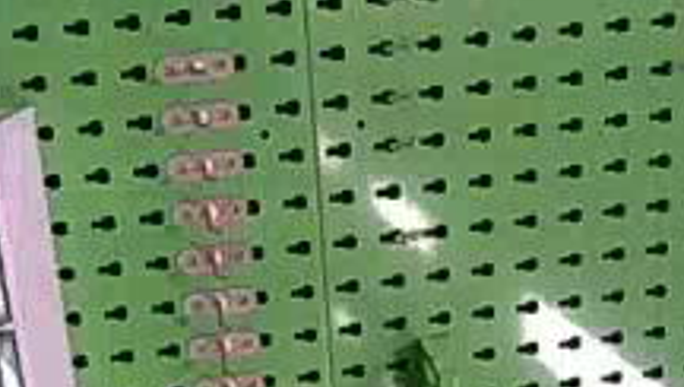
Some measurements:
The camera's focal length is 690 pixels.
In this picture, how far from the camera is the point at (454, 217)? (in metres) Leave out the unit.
0.758
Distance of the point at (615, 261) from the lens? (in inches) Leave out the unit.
32.1
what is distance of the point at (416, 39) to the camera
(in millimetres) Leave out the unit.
699
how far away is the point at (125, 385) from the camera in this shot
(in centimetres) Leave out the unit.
72.2
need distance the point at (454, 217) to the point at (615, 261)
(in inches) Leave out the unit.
7.7
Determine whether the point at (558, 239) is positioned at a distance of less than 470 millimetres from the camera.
no
